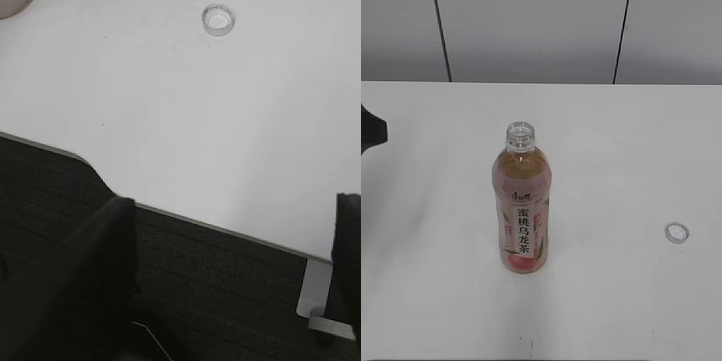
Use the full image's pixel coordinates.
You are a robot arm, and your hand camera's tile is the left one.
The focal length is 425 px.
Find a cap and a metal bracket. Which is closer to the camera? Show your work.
Cap: at (219, 19), depth ≈ 41.2 cm
Metal bracket: at (317, 300), depth ≈ 93.3 cm
Comparison: 41.2 < 93.3
Closer to the camera: cap
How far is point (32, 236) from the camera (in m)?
1.052
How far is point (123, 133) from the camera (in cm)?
36.5
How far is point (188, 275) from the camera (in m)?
1.013
